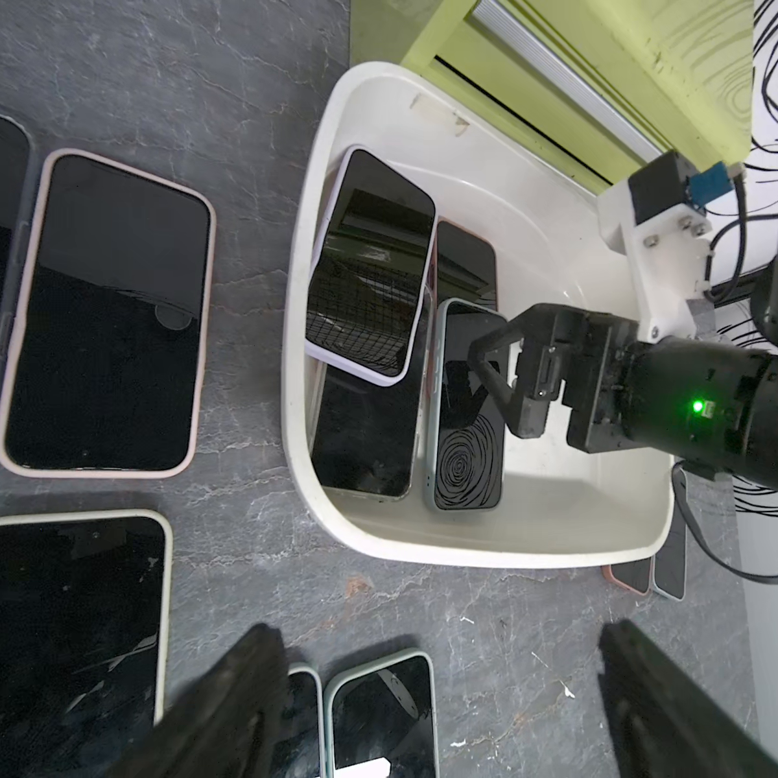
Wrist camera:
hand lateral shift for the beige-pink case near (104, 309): 6.5 inches left
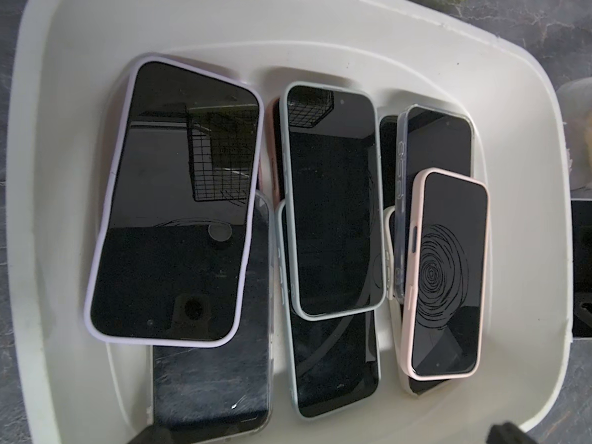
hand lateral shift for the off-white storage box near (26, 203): 4.4 inches left
